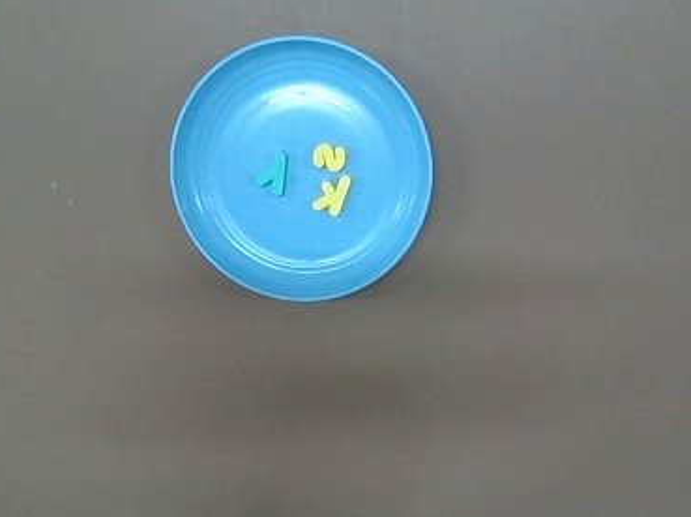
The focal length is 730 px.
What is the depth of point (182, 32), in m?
0.544
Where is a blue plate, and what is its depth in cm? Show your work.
Pixel: (300, 158)
Edge pixels: (301, 38), (301, 300)
Apparent span = 300 − 38 = 262 px
Physical span ≈ 19.7 cm
Depth = focal length × physical span / apparent span = 730 × 19.7 / 262 = 54.9 cm
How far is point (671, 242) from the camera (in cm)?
58.1
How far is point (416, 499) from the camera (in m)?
0.643
